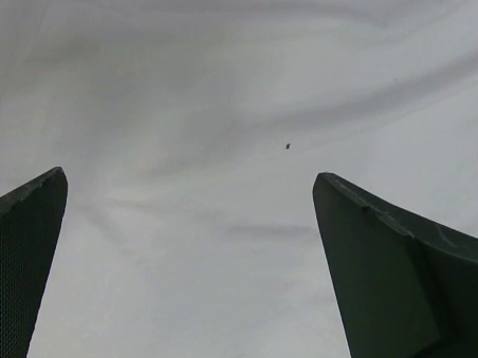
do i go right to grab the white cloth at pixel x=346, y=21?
Yes.
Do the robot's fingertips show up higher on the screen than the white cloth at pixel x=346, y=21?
No.
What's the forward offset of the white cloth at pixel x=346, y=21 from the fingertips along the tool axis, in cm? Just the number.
10.7
